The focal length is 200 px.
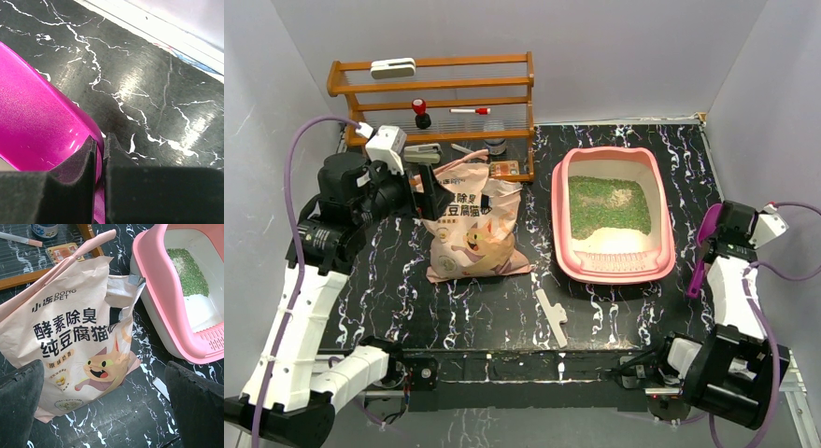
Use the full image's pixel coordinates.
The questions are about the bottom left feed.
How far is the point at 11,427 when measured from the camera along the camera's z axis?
0.313 feet

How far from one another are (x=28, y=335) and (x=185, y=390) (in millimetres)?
209

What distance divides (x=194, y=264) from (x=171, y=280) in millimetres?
279

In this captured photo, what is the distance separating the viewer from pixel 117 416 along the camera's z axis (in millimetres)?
448

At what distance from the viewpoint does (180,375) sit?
117 mm

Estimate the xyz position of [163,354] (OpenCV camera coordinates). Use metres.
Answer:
(0.134, 0.048, 0.528)

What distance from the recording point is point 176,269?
0.622 m

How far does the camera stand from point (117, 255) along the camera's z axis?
22.37 inches

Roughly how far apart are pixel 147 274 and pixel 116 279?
13.8 cm

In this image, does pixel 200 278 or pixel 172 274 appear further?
pixel 200 278

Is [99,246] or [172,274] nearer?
[172,274]

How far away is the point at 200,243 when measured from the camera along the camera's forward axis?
0.603 m

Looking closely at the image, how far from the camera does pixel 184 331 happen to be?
44.0cm

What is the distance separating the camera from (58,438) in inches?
15.69

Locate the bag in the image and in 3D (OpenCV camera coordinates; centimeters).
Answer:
(76, 331), at (-5.5, -0.7, 30.7)

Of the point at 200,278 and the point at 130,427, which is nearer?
the point at 130,427

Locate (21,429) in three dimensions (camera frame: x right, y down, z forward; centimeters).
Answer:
(-4.9, 5.1, 10.7)

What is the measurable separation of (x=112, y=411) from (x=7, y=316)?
0.315m
